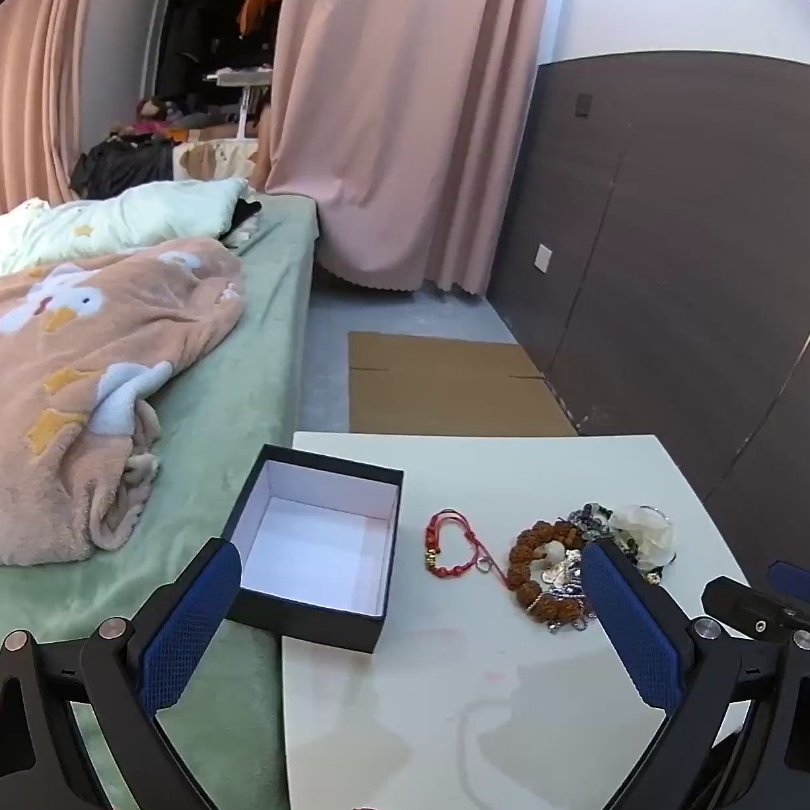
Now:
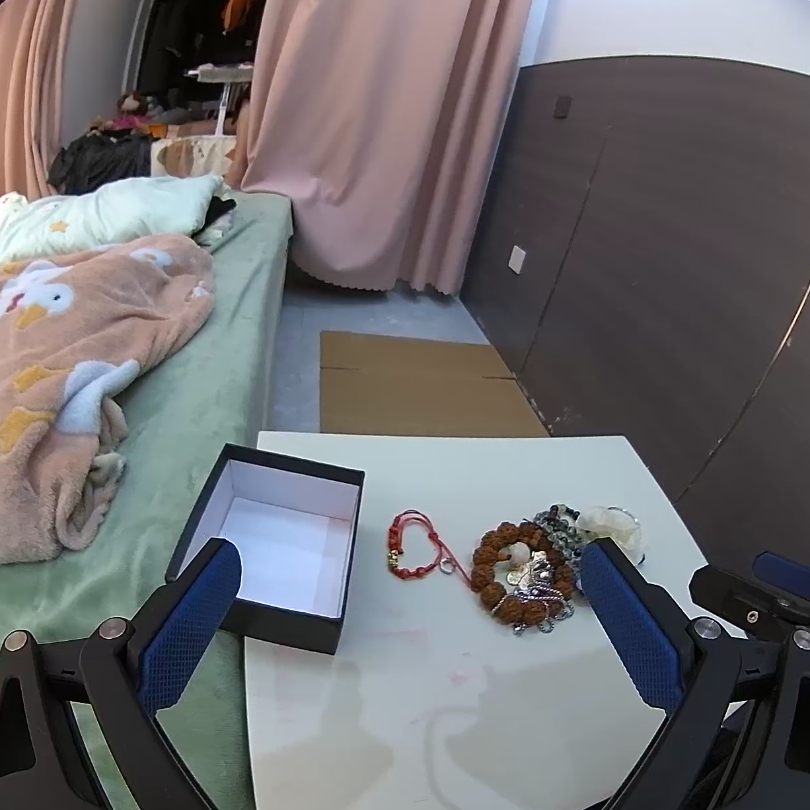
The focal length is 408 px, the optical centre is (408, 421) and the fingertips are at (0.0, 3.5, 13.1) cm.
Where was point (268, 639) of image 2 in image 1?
[306, 638]
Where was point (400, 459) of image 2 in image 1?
[436, 459]
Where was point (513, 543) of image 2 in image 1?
[548, 542]
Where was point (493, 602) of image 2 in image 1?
[528, 601]
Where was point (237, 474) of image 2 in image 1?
[274, 474]
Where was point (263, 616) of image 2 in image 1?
[299, 615]
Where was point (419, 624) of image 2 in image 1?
[456, 622]
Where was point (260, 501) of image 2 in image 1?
[298, 501]
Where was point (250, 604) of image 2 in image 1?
[289, 603]
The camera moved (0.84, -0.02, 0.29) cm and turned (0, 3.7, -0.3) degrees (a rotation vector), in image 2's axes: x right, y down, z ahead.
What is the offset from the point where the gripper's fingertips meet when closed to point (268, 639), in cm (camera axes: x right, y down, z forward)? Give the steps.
Same point in image 1: (306, 638)
Lens distortion: too large to triangulate
Estimated depth ~ 22.0 cm
Right of the camera ~ -8.8 cm
Down from the camera ~ 13.7 cm
Offset = (right, down, depth) - fingertips = (-8.8, 13.7, 22.0) - (0.0, 3.5, 13.1) = (-8.8, 10.2, 8.9) cm
Is that point where the fingertips would close? no
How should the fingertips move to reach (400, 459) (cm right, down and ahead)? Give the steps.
Same point in image 1: (436, 459)
Lens distortion: small
Corrected for the turn = (436, 459) rotated by (0, -3.7, 0.3) degrees = (409, 459)
Disparity in x = 409 - 400 = 9 px, too small to triangulate
Estimated depth ~ 38.4 cm
Right of the camera = (x - centre x) * depth / focal length = (400 - 408) * 38.4 / 408 = -0.8 cm
Down from the camera = (y - centre y) * depth / focal length = (459 - 421) * 38.4 / 408 = 3.6 cm
Offset = (right, down, depth) - fingertips = (-0.8, 3.6, 38.4) - (0.0, 3.5, 13.1) = (-0.8, 0.1, 25.3) cm
Is that point where the fingertips would close? no
